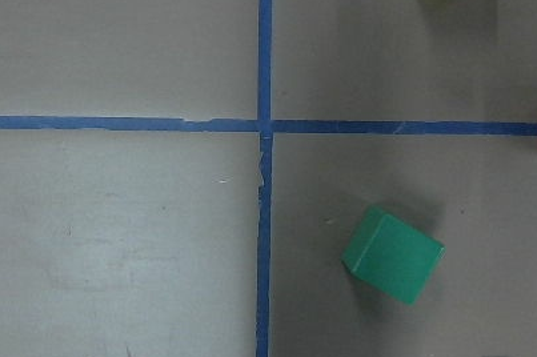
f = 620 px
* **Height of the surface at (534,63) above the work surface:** 0 cm
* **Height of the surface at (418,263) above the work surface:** 5 cm
